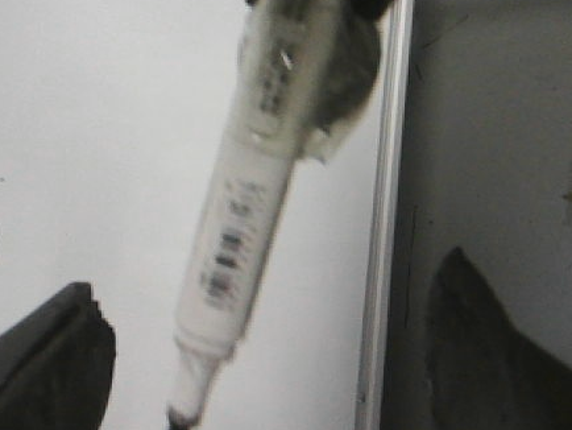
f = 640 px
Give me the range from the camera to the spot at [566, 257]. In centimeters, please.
102.8 centimeters
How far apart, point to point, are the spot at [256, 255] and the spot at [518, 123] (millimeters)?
1073 millimeters
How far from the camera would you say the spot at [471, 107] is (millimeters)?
1141 millimeters
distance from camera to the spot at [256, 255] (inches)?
4.6 inches
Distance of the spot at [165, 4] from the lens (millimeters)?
343 millimeters
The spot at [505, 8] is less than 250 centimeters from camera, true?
Yes
